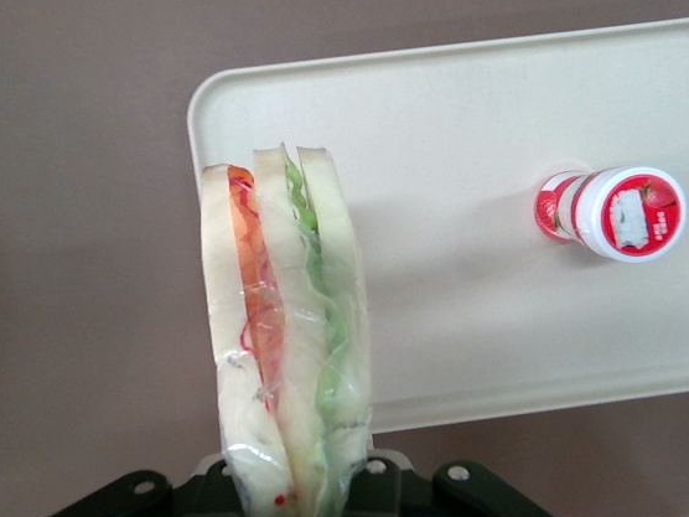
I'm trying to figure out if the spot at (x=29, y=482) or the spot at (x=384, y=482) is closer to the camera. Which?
The spot at (x=384, y=482), it seems.
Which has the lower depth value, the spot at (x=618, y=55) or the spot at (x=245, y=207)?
The spot at (x=245, y=207).
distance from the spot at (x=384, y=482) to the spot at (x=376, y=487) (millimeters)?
approx 2 mm
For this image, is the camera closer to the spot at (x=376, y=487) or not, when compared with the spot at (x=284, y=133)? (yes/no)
Yes
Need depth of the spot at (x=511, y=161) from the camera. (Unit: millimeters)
Maybe 341 mm.
